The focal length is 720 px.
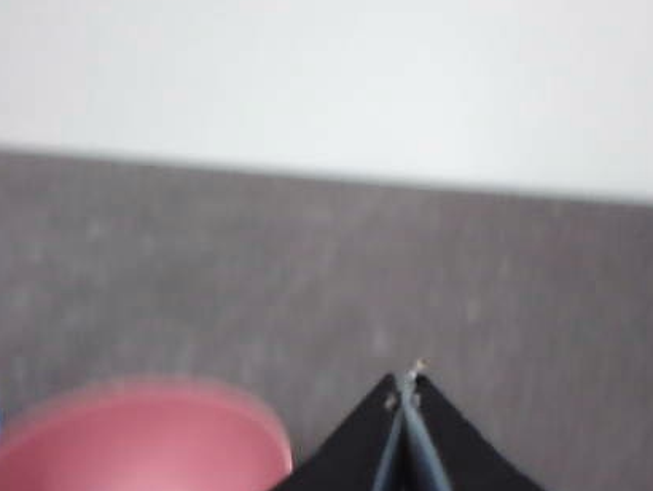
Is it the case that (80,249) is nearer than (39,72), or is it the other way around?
(80,249)

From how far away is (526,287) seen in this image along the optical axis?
23.97 inches

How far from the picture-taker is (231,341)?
566 millimetres

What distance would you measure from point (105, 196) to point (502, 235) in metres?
0.444

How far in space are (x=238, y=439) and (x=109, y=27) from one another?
0.657m

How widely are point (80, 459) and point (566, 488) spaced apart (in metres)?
0.268

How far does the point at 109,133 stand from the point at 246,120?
193 millimetres

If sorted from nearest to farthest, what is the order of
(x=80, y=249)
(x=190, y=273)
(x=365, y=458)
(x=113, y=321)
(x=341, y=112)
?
(x=365, y=458) → (x=113, y=321) → (x=190, y=273) → (x=80, y=249) → (x=341, y=112)

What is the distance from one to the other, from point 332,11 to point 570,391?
502 mm

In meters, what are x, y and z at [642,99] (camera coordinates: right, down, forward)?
(0.330, -0.153, 0.726)

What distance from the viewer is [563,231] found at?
2.298 feet

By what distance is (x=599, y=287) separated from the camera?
0.600m

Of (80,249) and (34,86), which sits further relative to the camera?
(34,86)

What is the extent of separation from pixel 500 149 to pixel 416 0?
0.186 m

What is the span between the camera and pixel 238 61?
0.857 meters

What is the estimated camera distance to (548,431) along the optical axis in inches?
17.67

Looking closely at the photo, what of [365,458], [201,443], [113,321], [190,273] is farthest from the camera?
[190,273]

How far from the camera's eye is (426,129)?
0.820 metres

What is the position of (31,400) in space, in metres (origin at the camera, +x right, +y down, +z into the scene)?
(-0.200, 0.106, 0.517)

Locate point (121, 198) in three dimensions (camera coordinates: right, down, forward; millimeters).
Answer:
(-226, -52, 833)

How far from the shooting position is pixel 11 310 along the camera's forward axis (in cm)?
62.9

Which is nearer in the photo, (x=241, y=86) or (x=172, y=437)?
(x=172, y=437)

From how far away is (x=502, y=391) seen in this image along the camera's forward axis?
48.7 centimetres
